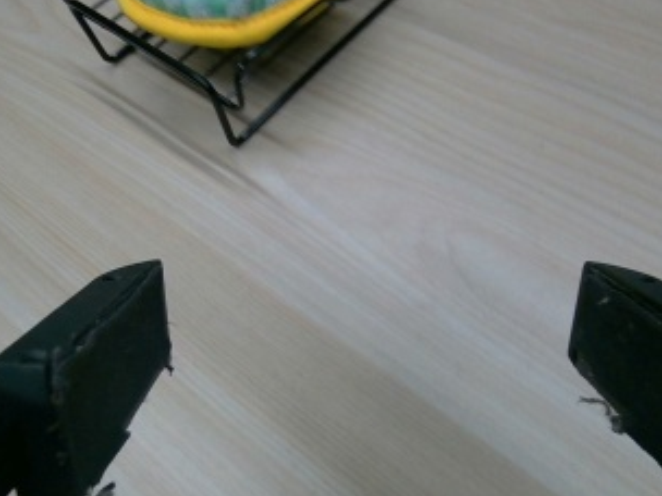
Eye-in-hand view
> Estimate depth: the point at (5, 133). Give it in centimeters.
26.5 centimeters
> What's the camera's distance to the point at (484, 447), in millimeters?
176 millimeters
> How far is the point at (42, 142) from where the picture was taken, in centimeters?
26.0 centimeters
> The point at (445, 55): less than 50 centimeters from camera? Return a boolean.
True
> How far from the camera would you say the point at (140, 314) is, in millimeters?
82 millimeters
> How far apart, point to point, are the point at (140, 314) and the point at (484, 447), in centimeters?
14.5 centimeters
